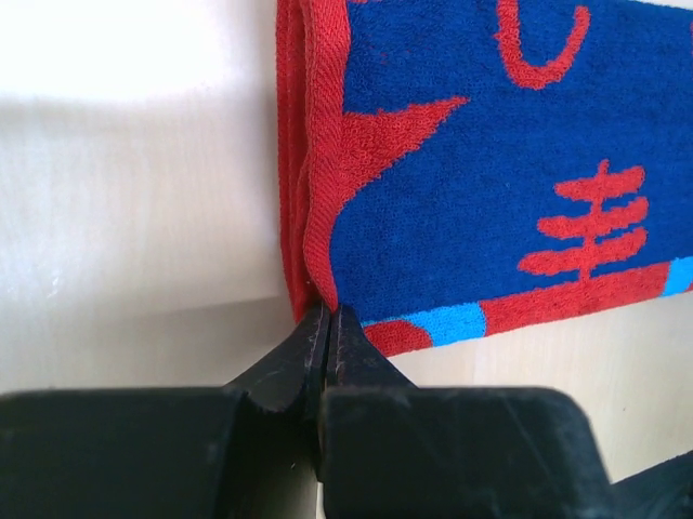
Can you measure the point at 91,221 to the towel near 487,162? 0.131 m
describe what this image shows A dark gripper is closed at the corner of a folded blue towel with red and light blue patterns, lying on a pale surface.
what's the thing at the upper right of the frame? a folded blue and red towel
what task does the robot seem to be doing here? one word folding
